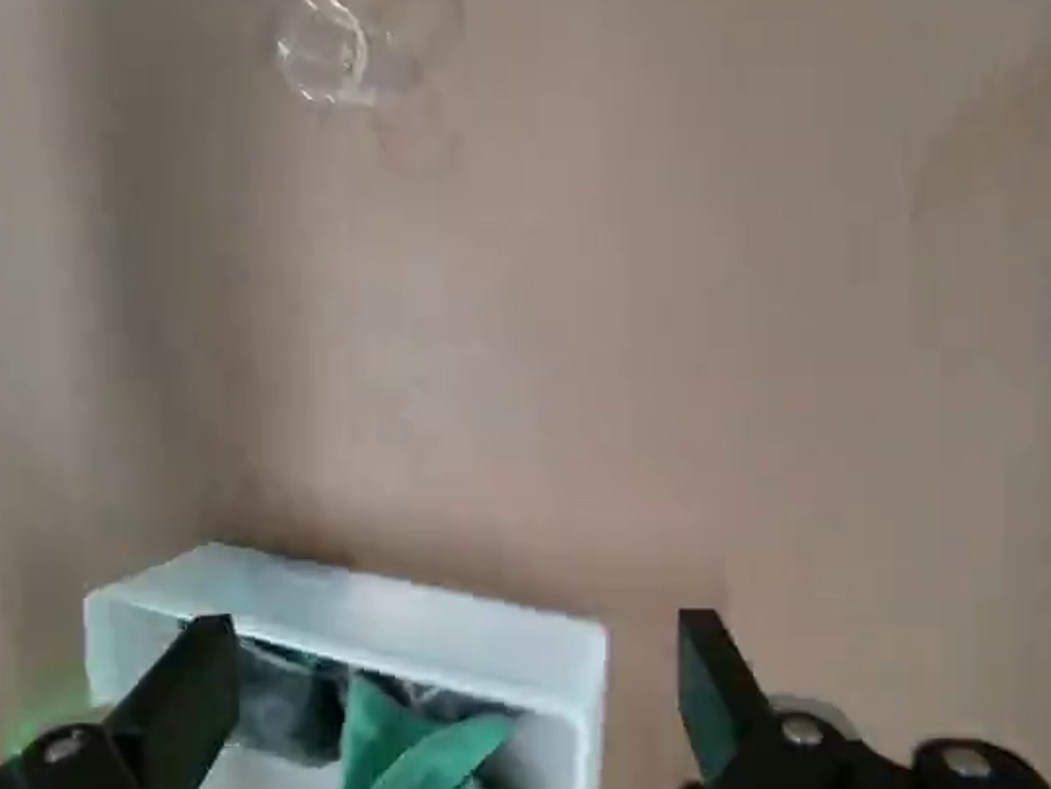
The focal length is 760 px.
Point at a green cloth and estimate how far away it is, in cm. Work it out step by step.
Location: (411, 766)
Edges: (341, 745), (501, 745)
Size in the image = 501 - 341 = 160 px
Real size ≈ 10.2 cm
Distance = focal length · real size / size in the image = 760 · 10.2 / 160 = 48.4 cm
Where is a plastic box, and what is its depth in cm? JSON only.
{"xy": [532, 661], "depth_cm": 42.3}
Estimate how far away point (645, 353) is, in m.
0.425
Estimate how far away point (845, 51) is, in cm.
36.3
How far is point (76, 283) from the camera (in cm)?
55.2
